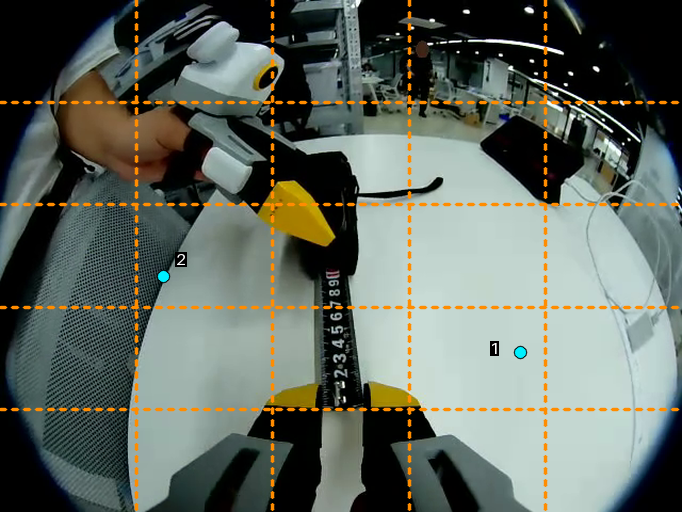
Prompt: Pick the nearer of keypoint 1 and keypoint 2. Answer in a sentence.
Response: In this photo, of keypoint 1 and keypoint 2, the one closer to the camera is keypoint 1.

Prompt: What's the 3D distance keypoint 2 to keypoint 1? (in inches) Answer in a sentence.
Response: The distance from keypoint 2 to keypoint 1 is 15.3 inches.

